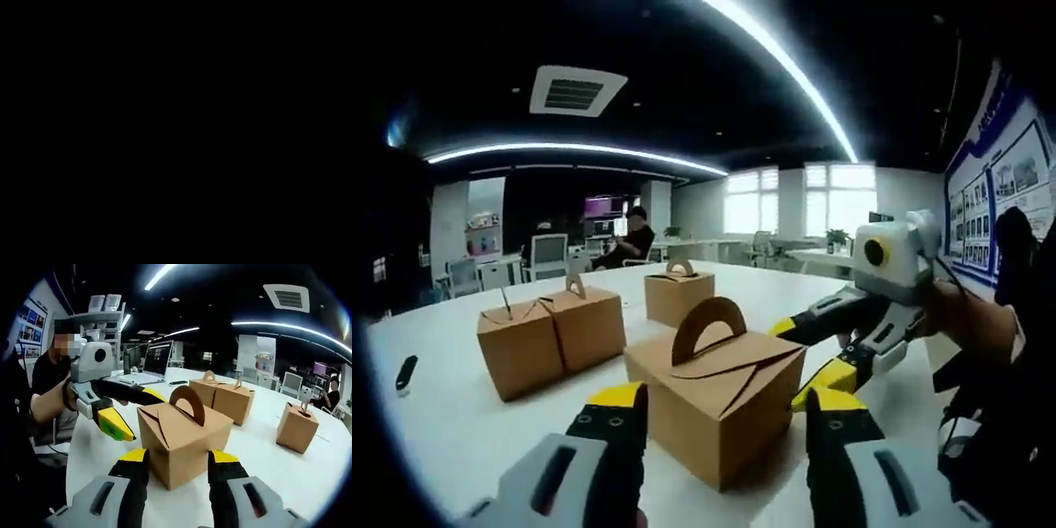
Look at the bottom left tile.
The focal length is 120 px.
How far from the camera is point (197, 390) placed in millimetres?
350

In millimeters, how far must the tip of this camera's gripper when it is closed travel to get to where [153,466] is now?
59

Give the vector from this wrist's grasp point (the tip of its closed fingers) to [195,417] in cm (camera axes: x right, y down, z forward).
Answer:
(0.8, -3.2, 0.0)

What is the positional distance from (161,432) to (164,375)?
617mm

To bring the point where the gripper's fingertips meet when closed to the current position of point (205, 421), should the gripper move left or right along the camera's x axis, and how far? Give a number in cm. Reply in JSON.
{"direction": "right", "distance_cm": 2.0}

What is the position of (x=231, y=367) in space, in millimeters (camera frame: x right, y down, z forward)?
(2371, -1314, 4686)

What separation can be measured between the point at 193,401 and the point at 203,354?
5.533 metres

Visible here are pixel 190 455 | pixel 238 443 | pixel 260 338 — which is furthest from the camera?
pixel 260 338

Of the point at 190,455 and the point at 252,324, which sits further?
the point at 252,324

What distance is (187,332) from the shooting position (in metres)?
5.150

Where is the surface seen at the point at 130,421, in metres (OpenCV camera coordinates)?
(-0.119, 0.062, 0.268)

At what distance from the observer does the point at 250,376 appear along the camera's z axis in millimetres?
2755

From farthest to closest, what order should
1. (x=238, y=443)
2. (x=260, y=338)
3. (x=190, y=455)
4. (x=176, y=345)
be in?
(x=176, y=345) → (x=260, y=338) → (x=238, y=443) → (x=190, y=455)

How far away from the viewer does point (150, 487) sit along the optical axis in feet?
0.378

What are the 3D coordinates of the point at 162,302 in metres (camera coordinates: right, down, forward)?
(-0.469, -2.753, 2.567)

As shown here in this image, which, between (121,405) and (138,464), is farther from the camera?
(121,405)

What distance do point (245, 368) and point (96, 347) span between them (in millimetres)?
3428

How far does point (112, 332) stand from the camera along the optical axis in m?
2.677

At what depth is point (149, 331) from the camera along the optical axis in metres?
4.970

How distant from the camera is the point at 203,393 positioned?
0.337 m

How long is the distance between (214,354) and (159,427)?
5482mm

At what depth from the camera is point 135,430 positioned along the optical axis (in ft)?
0.776

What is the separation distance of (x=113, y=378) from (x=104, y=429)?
12.2 centimetres

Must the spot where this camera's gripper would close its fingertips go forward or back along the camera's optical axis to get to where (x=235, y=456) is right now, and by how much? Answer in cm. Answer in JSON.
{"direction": "forward", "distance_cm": 4.4}

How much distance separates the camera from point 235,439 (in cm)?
21.7

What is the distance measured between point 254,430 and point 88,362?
0.374m

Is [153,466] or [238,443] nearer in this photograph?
[153,466]
